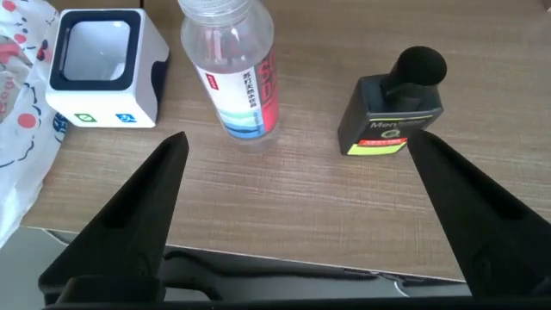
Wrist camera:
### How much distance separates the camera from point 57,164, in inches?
Roughly 12.2 in.

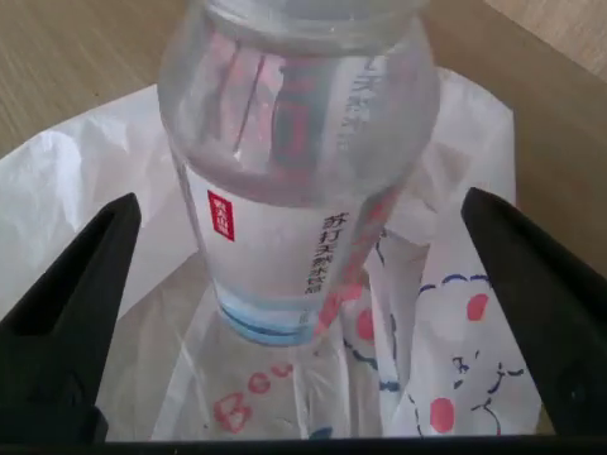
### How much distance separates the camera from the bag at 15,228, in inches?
Roughly 6.5 in.

